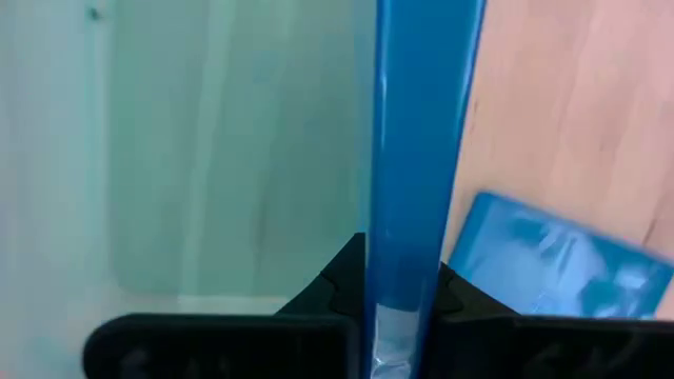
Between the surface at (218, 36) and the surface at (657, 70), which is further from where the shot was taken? the surface at (657, 70)
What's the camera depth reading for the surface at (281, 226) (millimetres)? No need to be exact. 225 mm
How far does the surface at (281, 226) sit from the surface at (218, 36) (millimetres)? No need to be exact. 122 mm
